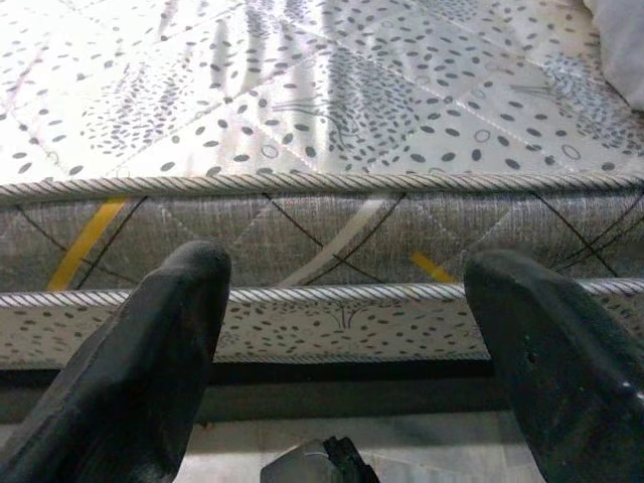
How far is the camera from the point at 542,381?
7.1 cm

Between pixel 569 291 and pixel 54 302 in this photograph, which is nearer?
pixel 569 291

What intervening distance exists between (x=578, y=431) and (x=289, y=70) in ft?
0.865

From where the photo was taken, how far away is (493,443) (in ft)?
1.684

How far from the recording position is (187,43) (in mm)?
298

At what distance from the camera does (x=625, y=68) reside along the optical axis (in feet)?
0.827

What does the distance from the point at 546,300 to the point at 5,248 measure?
275 mm

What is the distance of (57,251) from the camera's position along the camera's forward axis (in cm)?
23.3

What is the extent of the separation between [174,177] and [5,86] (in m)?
0.164

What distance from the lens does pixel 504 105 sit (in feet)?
0.826

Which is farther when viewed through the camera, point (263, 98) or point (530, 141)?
point (263, 98)

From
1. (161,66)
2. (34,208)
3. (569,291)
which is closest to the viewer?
(569,291)

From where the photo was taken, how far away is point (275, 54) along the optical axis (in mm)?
285

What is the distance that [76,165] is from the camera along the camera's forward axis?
0.755 feet

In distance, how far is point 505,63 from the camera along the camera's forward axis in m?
0.283

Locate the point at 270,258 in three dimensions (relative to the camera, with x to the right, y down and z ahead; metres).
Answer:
(-0.031, 0.009, 0.234)

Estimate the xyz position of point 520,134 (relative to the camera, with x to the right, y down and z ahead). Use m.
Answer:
(0.114, -0.063, 0.235)

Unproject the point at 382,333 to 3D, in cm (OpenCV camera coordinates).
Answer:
(4.2, 6.5, 29.5)

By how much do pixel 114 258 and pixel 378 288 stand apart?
15.6 centimetres

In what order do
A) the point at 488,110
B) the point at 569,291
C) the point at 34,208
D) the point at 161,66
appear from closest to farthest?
the point at 569,291
the point at 34,208
the point at 488,110
the point at 161,66

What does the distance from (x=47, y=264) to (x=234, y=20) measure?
222 millimetres

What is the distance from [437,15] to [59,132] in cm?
28.6

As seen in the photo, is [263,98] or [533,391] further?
[263,98]
